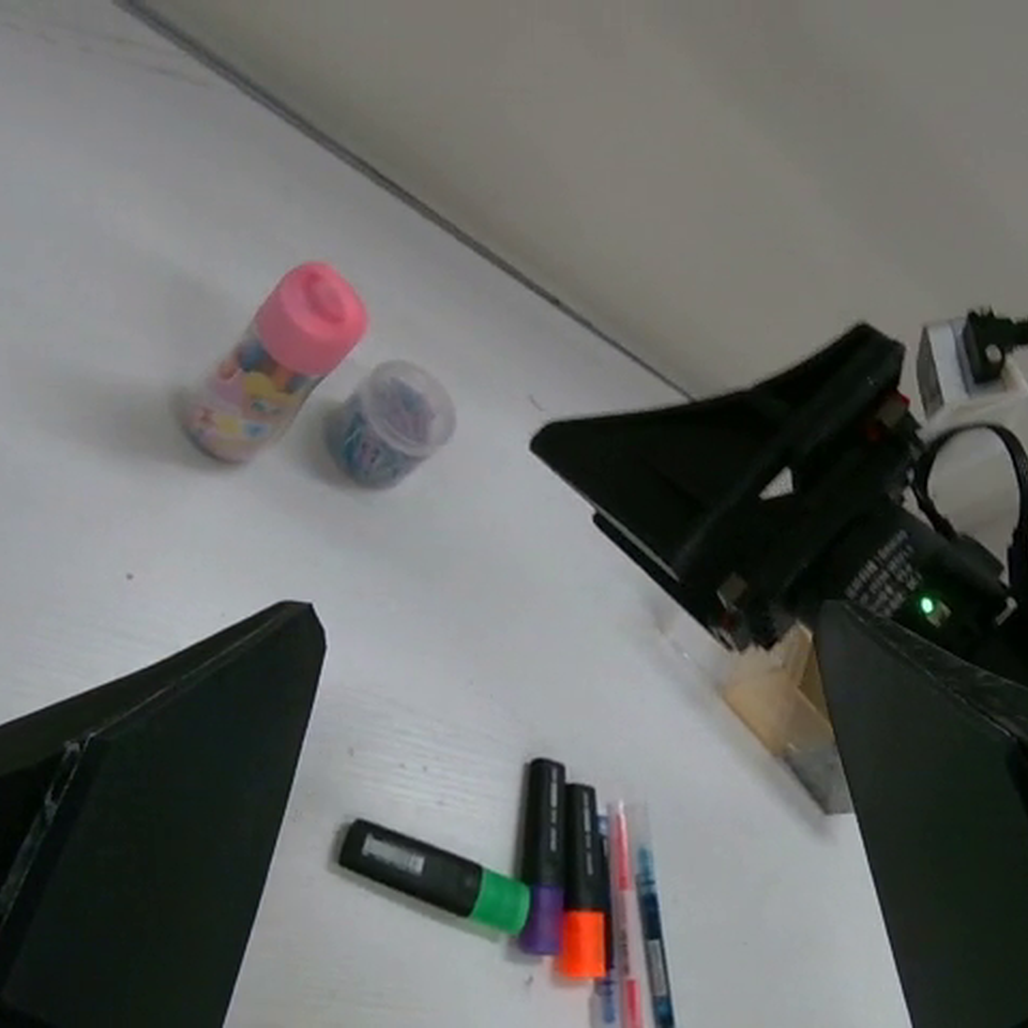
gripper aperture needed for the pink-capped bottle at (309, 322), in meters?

About 0.038 meters

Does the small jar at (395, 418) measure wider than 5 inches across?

No

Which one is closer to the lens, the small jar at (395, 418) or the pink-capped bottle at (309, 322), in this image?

The pink-capped bottle

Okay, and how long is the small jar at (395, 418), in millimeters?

About 76 millimeters

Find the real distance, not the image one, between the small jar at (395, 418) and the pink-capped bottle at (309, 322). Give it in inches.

About 4.6 inches

